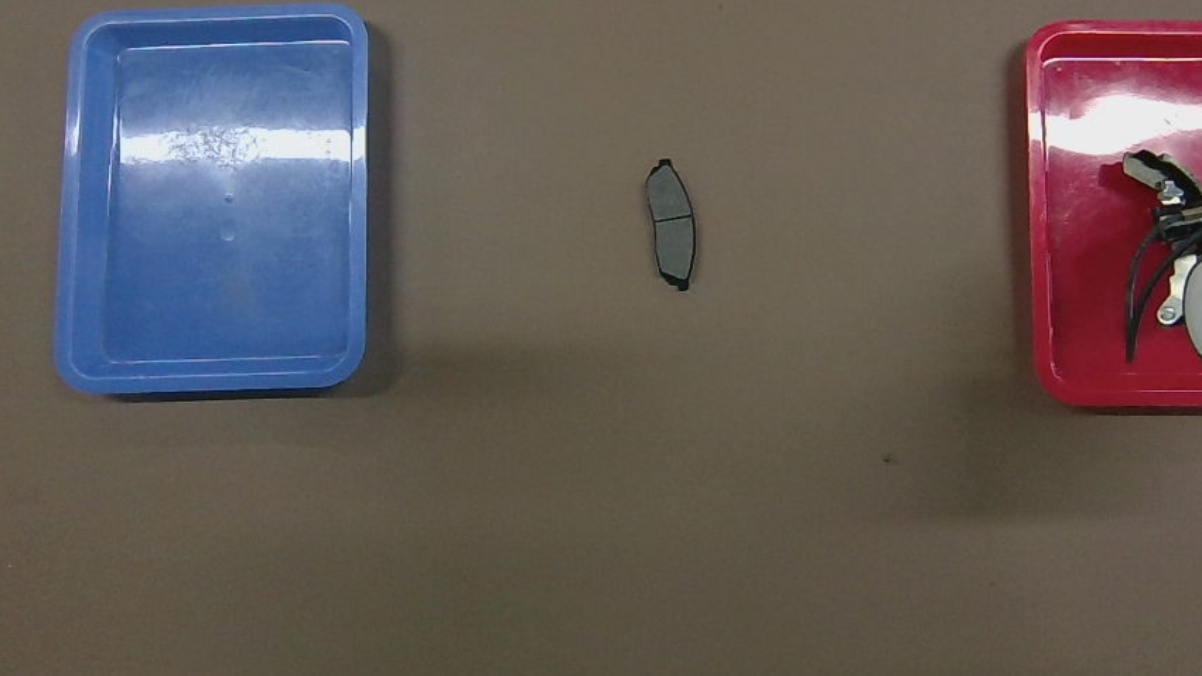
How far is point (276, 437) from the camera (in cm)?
83.6
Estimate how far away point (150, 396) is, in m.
0.83
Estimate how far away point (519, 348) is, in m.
0.85
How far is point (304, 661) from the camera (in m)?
0.81
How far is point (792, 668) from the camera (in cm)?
81.5
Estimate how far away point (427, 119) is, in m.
0.87
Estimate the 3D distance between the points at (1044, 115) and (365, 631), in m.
0.73
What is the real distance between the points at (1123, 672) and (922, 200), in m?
0.43
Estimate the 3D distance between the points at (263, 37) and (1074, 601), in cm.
86.1
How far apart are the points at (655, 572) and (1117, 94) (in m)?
0.59
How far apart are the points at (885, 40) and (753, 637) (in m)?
0.53
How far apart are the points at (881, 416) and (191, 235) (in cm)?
62.4
